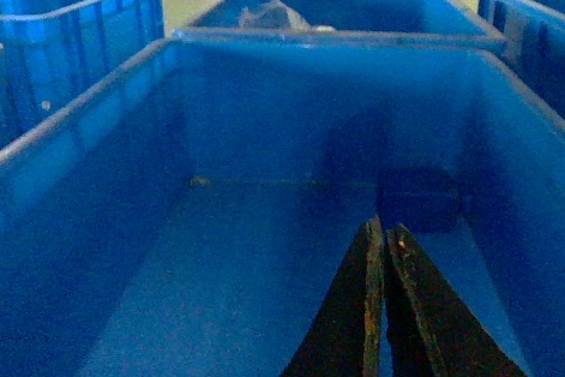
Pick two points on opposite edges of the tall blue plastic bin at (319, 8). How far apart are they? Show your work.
Physical size ≈ 34.4 cm
Endpoints: (212, 2), (477, 17)
Size in pixels = √((477 - 212)² + (17 - 2)²) = 265 px
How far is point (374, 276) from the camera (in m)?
0.08
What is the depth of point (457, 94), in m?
0.48
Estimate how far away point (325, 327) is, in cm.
7.0
